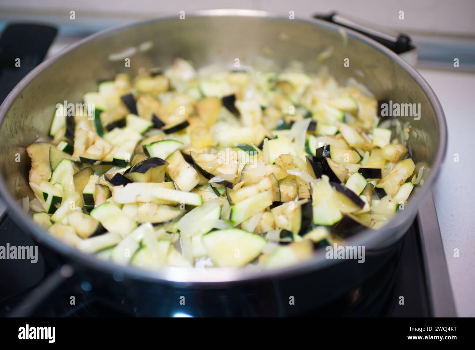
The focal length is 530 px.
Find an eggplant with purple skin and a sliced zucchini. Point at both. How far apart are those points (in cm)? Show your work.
Eggplant with purple skin: pixel (147, 170), depth ≈ 35.4 cm
Sliced zucchini: pixel (232, 247), depth ≈ 32.1 cm
Gap in the image plane ≈ 7.3 cm
Depth gap = 35.4 - 32.1 = 3.3 cm
Distance = sqrt(gap in the image plane^2 + depth gap^2) = sqrt(7.3^2 + 3.3^2) = 8.0 cm
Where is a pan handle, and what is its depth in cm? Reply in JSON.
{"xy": [376, 34], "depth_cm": 42.3}
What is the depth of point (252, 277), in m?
0.270
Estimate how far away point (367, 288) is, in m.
0.330
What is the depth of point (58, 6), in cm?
54.2
